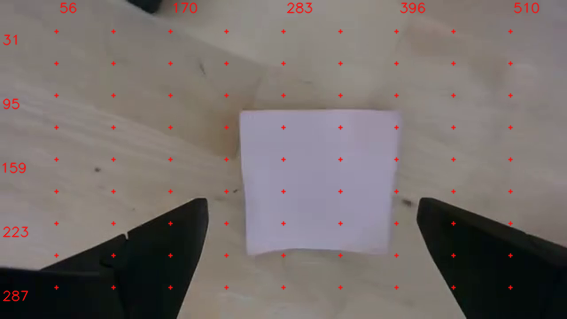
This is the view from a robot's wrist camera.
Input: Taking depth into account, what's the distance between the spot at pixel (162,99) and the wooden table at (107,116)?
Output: 0.030m.
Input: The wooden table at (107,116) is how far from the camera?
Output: 0.141m.
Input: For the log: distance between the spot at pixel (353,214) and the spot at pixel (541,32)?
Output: 0.122m.
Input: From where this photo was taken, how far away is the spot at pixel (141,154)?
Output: 0.147m.
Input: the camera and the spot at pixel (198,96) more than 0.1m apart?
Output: Yes.
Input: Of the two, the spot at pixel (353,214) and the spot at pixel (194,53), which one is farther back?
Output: The spot at pixel (353,214).
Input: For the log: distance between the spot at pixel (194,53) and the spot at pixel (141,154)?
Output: 0.058m.
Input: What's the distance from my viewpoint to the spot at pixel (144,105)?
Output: 0.140m.
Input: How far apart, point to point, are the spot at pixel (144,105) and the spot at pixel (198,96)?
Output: 0.027m.
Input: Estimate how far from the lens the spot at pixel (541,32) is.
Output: 0.130m.
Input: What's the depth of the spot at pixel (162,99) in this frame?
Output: 0.139m.
